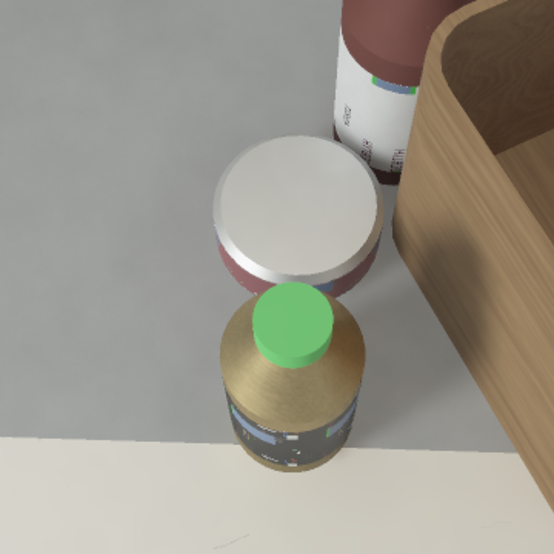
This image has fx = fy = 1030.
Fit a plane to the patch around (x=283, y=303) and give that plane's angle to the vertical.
90 degrees
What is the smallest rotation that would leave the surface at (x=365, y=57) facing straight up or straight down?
89 degrees
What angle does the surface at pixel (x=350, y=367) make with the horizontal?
57 degrees
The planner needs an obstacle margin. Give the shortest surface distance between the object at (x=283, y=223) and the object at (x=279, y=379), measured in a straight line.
24 mm
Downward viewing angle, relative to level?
67 degrees
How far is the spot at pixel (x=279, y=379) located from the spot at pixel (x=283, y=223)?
125 mm
